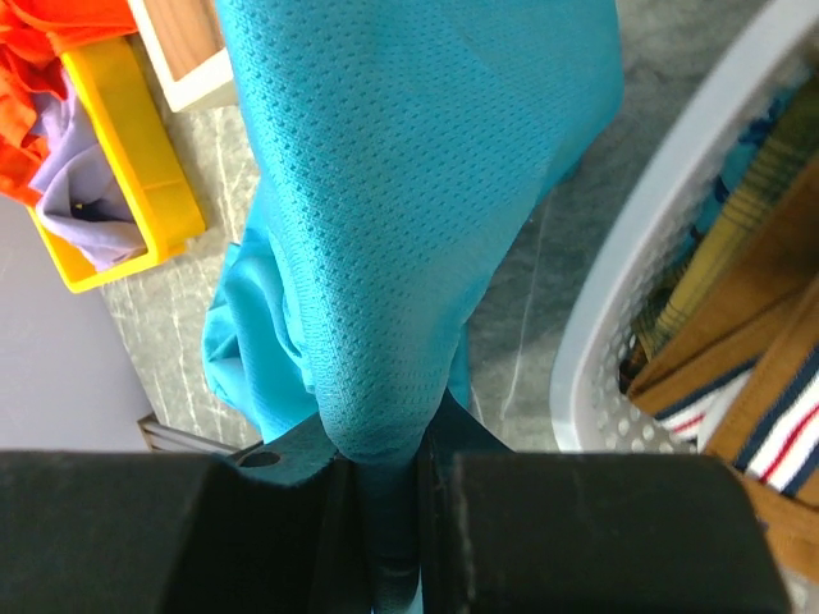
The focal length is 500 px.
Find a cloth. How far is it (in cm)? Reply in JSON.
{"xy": [74, 179], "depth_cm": 40.0}
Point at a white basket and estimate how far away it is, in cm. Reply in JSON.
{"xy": [595, 418], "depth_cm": 22.3}
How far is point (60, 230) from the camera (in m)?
0.405
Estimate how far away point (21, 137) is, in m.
0.460
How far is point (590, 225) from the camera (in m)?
0.264
